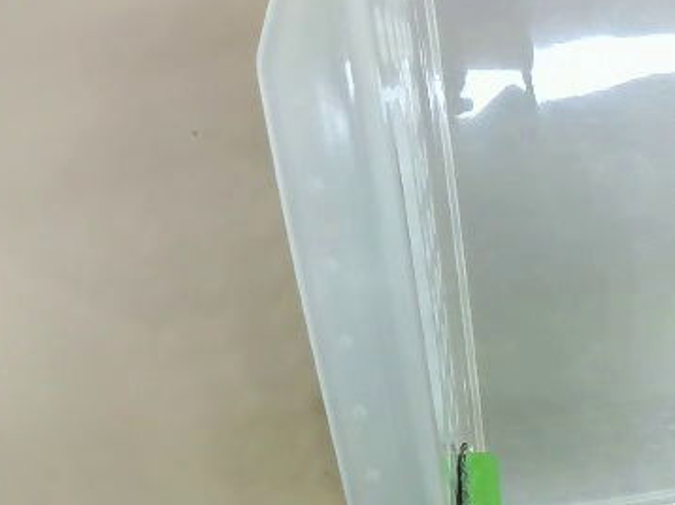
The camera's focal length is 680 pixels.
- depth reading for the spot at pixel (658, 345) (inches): 6.1
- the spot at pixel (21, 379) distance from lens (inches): 7.5
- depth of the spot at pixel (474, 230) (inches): 6.0
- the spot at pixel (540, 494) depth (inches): 6.8
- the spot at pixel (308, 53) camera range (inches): 2.8
